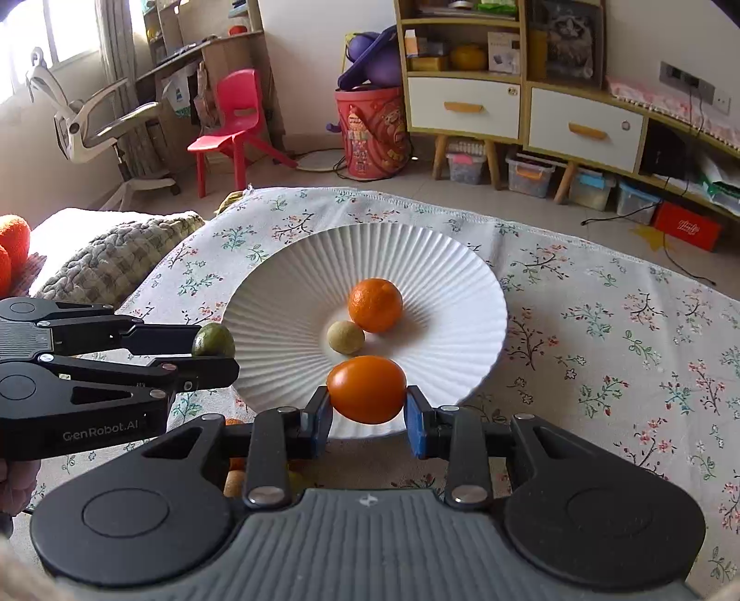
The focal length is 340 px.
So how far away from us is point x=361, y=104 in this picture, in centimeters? 103.0 cm
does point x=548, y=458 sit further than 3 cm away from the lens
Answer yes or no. Yes
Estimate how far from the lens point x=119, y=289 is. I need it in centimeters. 37.2 cm
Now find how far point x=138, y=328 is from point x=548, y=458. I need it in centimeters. 20.6 cm
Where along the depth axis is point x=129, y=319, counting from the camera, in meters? 0.168 m
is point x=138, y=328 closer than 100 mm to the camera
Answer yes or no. No
